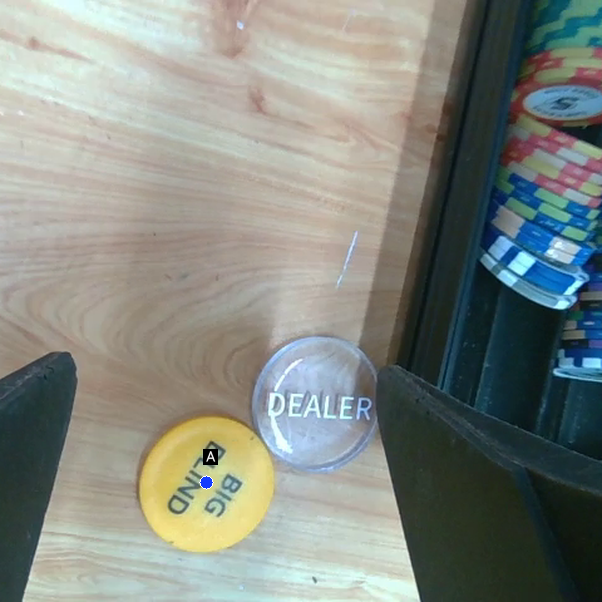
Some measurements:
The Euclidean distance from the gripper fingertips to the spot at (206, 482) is six centimetres.
